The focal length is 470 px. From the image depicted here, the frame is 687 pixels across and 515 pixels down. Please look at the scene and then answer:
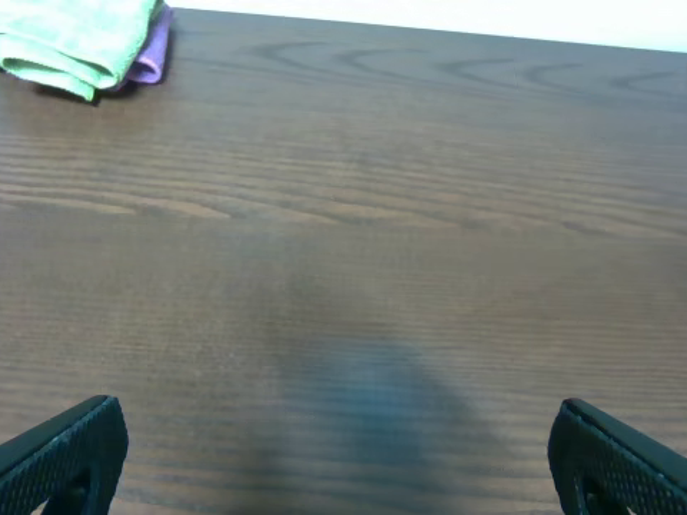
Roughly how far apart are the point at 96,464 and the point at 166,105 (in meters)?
0.369

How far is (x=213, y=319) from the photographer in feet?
0.841

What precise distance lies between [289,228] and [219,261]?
0.053 meters

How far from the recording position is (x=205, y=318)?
0.256 metres

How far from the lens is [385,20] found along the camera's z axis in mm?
568

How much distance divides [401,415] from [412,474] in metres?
0.028

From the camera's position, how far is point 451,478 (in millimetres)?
214

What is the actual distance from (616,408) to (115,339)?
0.877ft

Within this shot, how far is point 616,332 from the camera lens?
11.10 inches

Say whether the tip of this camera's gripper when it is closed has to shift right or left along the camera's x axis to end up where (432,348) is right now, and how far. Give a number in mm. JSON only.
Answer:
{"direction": "right", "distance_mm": 52}

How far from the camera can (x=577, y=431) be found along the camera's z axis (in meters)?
0.086

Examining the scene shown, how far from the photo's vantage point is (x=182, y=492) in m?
0.197

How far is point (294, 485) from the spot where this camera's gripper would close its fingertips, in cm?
12.9

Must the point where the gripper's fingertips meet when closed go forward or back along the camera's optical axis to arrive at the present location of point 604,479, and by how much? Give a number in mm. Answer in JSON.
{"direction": "back", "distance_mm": 17}

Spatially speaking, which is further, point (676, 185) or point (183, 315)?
point (676, 185)

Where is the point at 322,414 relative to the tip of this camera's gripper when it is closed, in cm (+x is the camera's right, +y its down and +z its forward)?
(-0.8, 4.3, 13.2)

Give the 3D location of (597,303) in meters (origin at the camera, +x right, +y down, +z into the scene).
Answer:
(0.161, 0.029, 0.296)

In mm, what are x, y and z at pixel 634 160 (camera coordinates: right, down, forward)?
(259, -86, 415)

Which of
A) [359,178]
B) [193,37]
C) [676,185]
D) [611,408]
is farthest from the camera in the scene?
[193,37]

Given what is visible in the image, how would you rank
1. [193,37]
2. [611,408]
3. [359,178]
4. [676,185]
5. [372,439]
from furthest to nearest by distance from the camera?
[193,37] → [676,185] → [359,178] → [611,408] → [372,439]

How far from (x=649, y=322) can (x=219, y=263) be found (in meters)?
0.268

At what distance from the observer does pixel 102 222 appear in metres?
0.295

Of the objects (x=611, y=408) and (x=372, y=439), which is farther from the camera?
(x=611, y=408)

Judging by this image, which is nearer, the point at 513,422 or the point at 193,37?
the point at 513,422

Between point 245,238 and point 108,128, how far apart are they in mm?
165

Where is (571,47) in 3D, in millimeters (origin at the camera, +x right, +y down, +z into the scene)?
(282, -259, 576)

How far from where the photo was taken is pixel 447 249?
313 mm
